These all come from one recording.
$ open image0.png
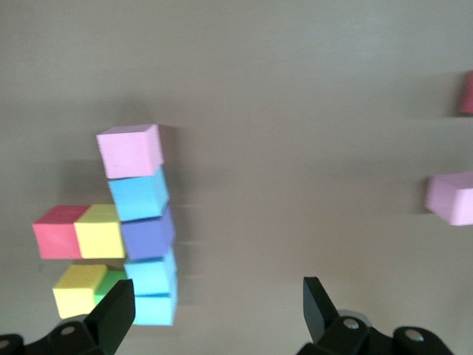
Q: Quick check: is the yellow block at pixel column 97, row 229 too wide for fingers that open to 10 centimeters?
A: no
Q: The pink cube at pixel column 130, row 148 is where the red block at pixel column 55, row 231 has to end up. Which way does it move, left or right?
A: right
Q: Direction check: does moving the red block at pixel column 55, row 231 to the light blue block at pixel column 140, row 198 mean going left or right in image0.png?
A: right
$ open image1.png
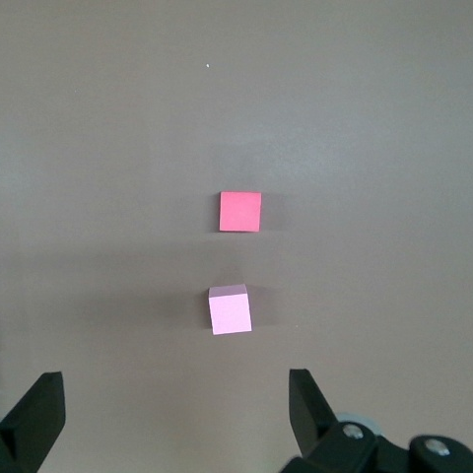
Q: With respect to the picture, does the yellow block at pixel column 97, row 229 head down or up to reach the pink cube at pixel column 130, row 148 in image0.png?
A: up
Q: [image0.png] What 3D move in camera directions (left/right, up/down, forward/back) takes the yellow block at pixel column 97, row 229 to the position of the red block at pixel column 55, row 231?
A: 6.4 centimeters left; 0.4 centimeters down; 0.2 centimeters forward
